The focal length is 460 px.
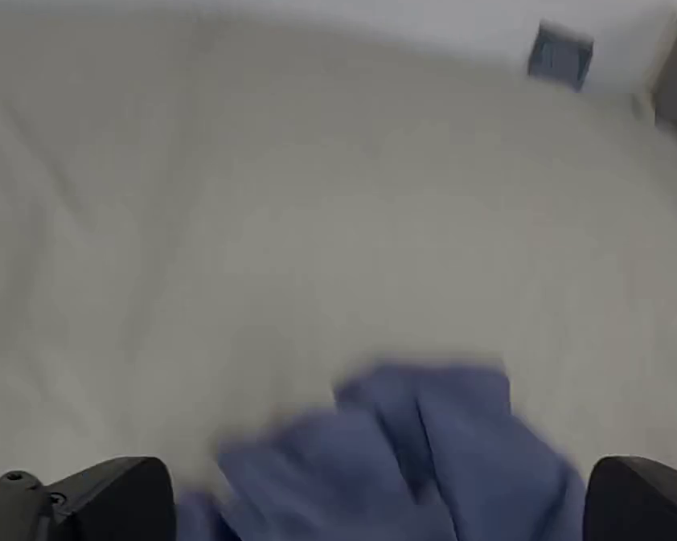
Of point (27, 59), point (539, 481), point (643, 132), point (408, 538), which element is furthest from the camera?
point (643, 132)

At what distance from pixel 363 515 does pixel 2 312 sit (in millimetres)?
273

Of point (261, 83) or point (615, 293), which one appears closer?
point (615, 293)

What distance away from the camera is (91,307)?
0.293m

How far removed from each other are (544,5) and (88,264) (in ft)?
3.664

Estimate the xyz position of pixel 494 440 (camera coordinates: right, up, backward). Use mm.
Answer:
(78, -88, -215)

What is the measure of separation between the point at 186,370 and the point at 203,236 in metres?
0.123

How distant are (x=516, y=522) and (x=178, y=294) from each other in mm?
260

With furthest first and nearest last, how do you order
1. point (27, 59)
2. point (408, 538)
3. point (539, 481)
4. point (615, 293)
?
1. point (27, 59)
2. point (615, 293)
3. point (539, 481)
4. point (408, 538)

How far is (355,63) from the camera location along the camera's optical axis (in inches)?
28.51

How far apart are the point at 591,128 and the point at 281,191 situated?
65.5cm

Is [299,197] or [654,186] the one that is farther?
[654,186]

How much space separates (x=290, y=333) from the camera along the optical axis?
12.50 inches

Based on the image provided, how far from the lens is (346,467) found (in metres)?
0.208

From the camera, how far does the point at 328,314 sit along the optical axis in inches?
13.25

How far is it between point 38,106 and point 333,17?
0.714 m

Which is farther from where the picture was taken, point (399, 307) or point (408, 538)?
point (399, 307)

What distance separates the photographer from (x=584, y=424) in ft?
1.002

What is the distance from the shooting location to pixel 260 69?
62.6cm

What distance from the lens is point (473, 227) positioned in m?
0.446

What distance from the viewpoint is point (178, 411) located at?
26.0cm

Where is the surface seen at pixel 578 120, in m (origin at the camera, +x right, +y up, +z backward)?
(0.460, 0.287, -0.769)

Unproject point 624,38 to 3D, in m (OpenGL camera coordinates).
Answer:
(0.761, 0.623, -0.961)
